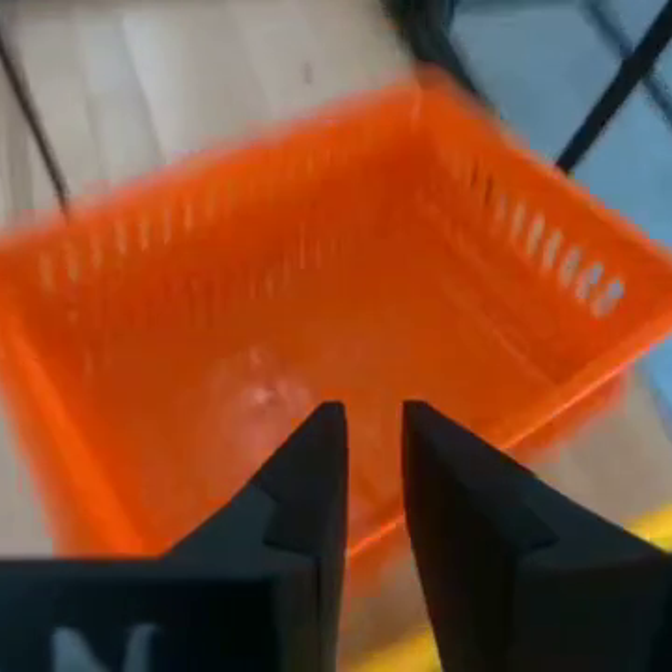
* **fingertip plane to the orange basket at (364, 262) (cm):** 16.2
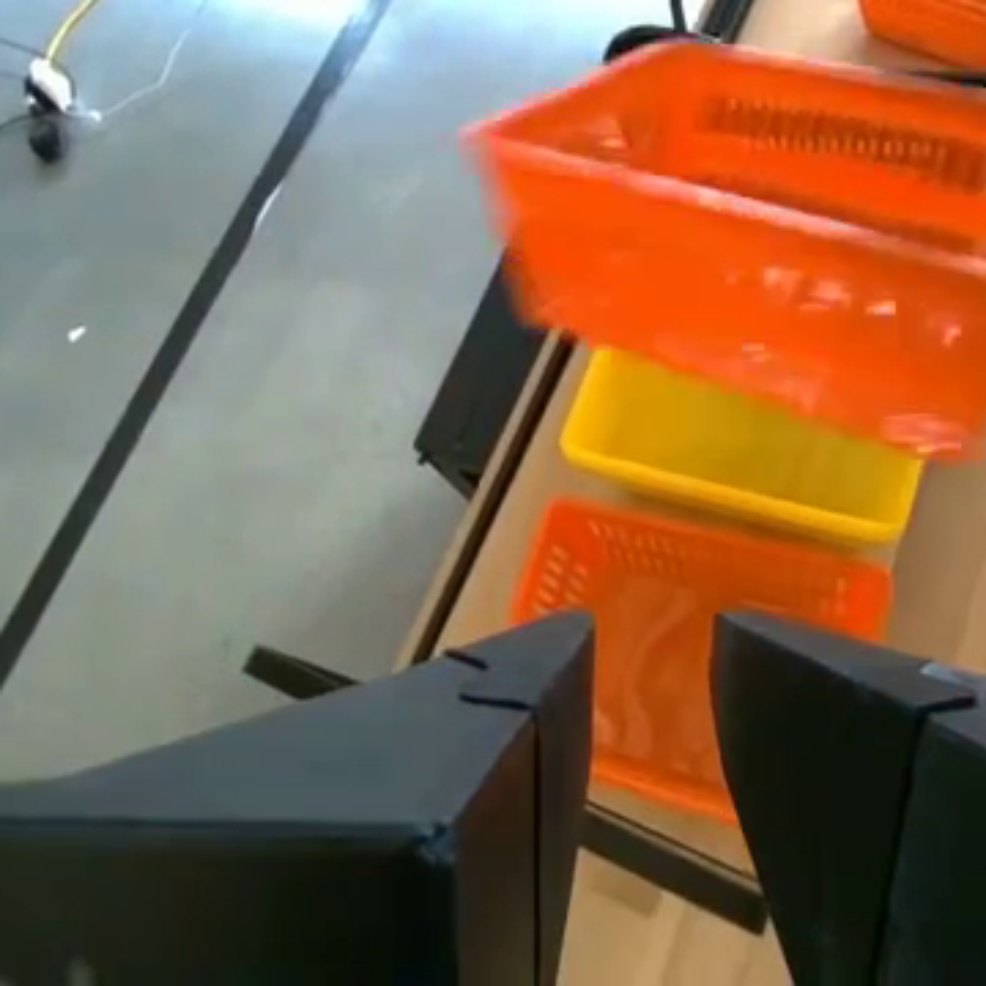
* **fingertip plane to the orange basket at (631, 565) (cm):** 30.0
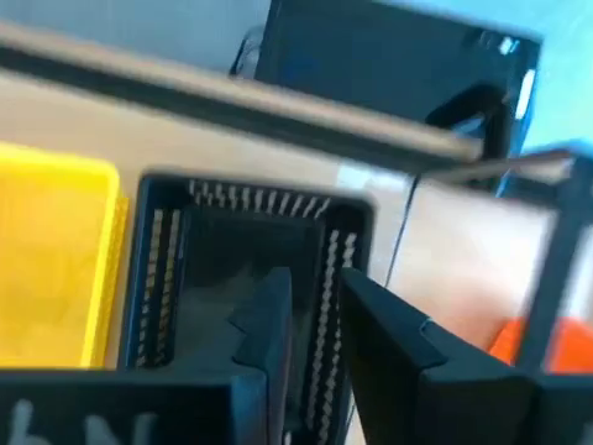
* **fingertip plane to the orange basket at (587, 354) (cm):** 10.5
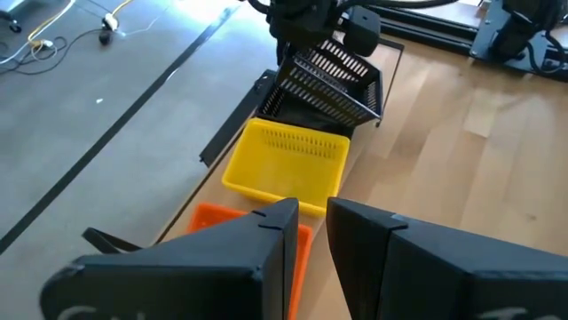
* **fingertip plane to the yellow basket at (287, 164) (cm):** 33.4
